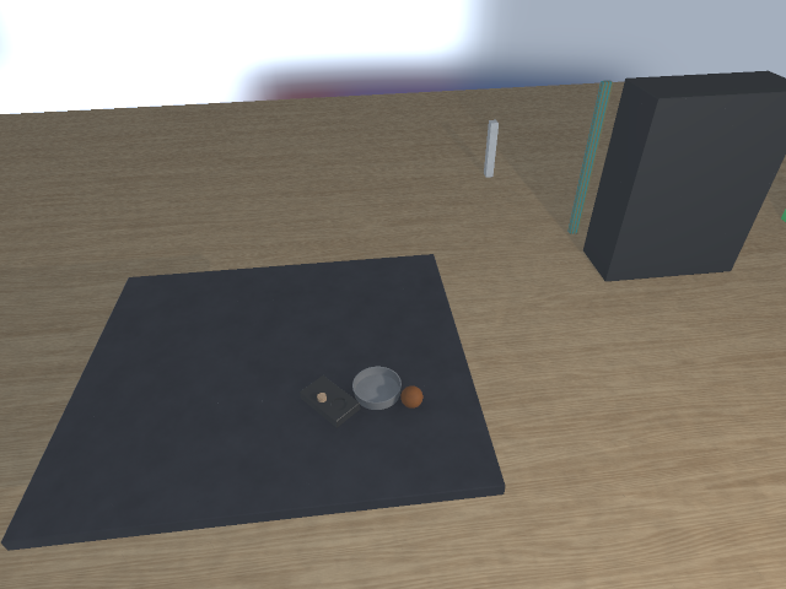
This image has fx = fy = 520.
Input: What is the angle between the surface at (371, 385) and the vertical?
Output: approximately 90 degrees
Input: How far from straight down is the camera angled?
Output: approximately 52 degrees
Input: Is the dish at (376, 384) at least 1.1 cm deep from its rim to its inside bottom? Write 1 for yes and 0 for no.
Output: 1
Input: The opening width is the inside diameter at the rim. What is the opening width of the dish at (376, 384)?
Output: approximately 9.3 cm
